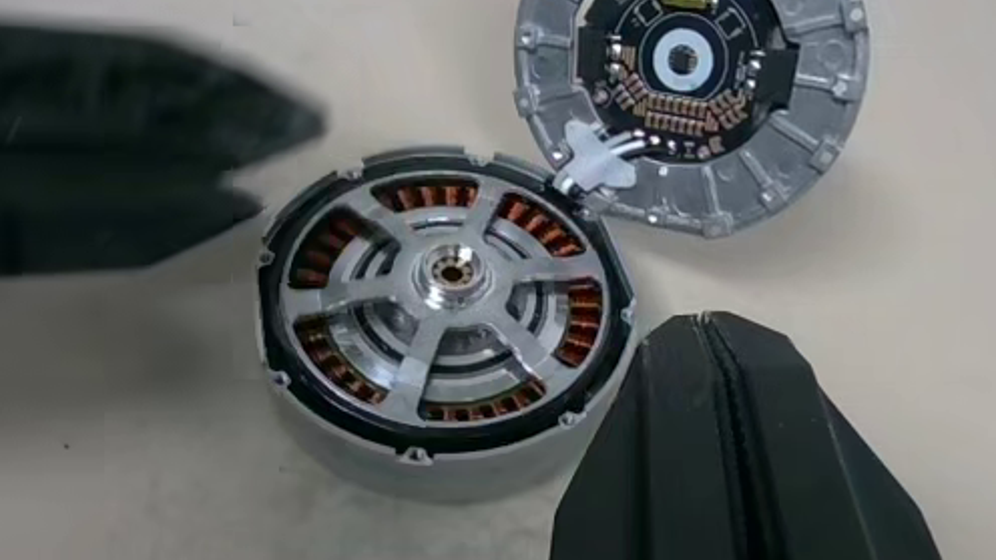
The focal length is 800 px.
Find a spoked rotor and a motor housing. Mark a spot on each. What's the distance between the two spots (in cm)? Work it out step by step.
Spoked rotor: pixel (450, 296), depth ≈ 19.3 cm
Motor housing: pixel (338, 440), depth ≈ 17.4 cm
Difference in the image plane ≈ 3.7 cm
Depth difference = 19.3 − 17.4 = 1.9 cm
Distance = √(difference in the image plane² + depth difference²) = √(3.7² + 1.9²) = 4.2 cm
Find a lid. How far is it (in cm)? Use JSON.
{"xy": [683, 77], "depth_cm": 20.5}
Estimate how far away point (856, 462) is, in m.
0.069
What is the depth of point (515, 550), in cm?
18.4
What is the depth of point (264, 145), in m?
0.184
